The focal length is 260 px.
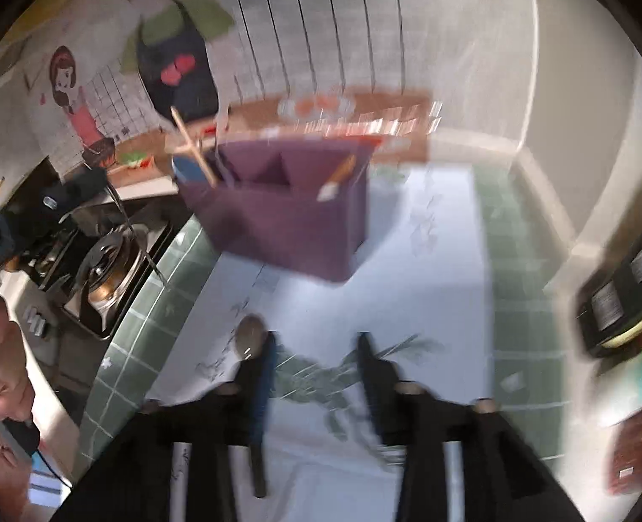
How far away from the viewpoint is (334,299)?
0.781 ft

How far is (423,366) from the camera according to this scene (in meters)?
0.18

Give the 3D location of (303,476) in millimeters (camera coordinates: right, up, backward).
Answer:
(-12, -157, -142)

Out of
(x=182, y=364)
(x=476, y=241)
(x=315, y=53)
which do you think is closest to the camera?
(x=182, y=364)

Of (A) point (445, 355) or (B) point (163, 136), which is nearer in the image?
(A) point (445, 355)

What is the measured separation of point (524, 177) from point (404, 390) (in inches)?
13.64

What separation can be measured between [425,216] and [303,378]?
22.0 cm

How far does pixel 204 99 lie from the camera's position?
34.7cm

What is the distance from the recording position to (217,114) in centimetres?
36.9

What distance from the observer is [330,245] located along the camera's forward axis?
8.23 inches

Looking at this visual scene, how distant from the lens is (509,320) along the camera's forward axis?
18.6cm

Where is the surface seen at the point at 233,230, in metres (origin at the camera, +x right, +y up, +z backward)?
(-0.088, 0.031, -0.249)

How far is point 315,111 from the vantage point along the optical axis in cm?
34.0

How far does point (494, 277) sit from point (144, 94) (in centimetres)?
62.3

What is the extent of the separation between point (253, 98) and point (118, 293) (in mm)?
349

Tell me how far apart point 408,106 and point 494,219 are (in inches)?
7.38

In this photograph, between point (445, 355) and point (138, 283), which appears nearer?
point (445, 355)

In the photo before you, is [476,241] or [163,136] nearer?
[476,241]

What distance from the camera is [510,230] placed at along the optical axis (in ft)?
0.77

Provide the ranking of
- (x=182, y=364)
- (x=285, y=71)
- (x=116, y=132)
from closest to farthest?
(x=182, y=364) < (x=285, y=71) < (x=116, y=132)

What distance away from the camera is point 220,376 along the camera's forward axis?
0.666ft

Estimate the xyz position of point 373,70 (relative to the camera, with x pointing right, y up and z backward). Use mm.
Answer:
(70, 252, -270)

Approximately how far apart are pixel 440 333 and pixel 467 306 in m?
0.04
